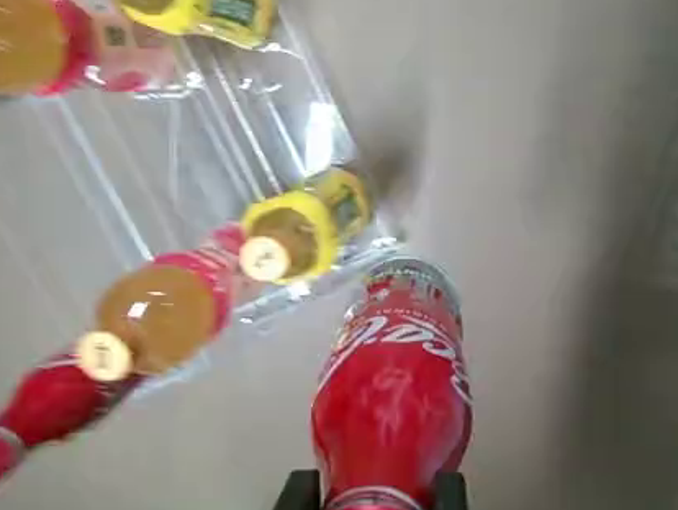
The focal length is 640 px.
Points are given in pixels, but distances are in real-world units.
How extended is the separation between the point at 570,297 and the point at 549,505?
9.26 inches

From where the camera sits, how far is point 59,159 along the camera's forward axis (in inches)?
25.92

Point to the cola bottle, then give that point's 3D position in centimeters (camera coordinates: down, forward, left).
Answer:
(385, 412), at (4.3, 17.2, -1.3)

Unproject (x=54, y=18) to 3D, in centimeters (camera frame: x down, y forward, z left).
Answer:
(-13.3, 38.8, 15.9)

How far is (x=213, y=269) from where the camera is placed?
0.440 meters

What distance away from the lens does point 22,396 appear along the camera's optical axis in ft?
1.260

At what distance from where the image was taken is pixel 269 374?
2.200 ft

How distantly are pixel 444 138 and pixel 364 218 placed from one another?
0.336 ft

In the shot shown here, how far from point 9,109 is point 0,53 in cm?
32.3

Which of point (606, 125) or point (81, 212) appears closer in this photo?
point (606, 125)

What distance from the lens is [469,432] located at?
0.189m

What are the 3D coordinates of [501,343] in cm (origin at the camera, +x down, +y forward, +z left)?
(8.7, 61.0, -16.1)

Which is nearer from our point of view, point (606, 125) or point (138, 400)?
point (606, 125)

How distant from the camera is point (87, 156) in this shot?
651mm

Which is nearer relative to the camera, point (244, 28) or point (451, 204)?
point (244, 28)

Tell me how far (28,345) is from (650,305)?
649mm

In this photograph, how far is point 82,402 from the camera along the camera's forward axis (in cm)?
39.4

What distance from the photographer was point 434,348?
20.1 centimetres
